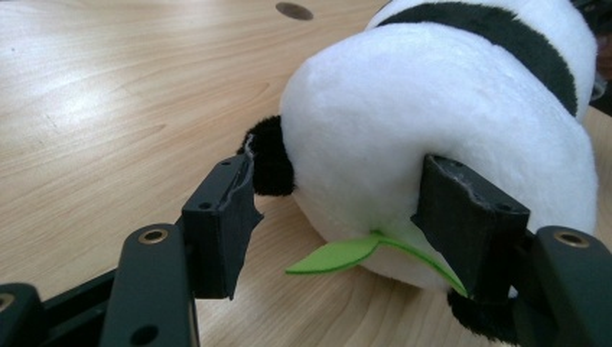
Pixel <495, 99> and the green felt leaf at <339, 255> are 8cm apart.
The camera sees the green felt leaf at <339, 255> at a depth of 12cm.
The camera sees pixel <195, 81> at a depth of 24cm.
Between pixel <194, 18> and pixel <417, 103>, the greater distance from the camera belongs to pixel <194, 18>.
In terms of distance to the camera, between pixel <495, 99> and pixel <44, 71> the larger belongs to pixel <44, 71>.
Looking through the camera, pixel <153, 109> is about 21cm away.
Pixel <173, 126> lies at roughly 21cm from the camera.
Between pixel <417, 103> and pixel <195, 81>, the distance is 19cm.
